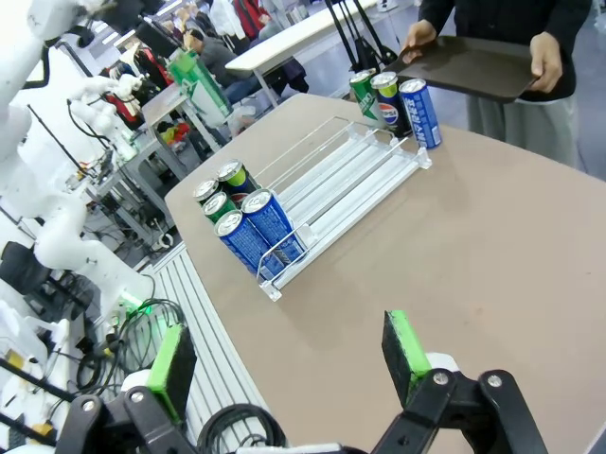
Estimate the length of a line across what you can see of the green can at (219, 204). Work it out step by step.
Real size: about 4.9 cm
Opposite edges: (204, 214), (229, 199)
Size in pixels = sqrt((229 - 204)^2 + (214 - 199)^2) = 29 px
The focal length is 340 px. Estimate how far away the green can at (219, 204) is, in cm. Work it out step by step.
Distance from the camera = focal length * real size / size in pixels = 340 * 4.9 / 29 = 57.4 cm
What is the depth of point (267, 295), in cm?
57.2
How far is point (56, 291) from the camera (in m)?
2.91
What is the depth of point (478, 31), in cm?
69.2
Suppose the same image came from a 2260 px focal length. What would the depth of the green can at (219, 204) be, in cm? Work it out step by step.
Distance from the camera = focal length * real size / size in pixels = 2260 * 4.9 / 29 = 381.9 cm
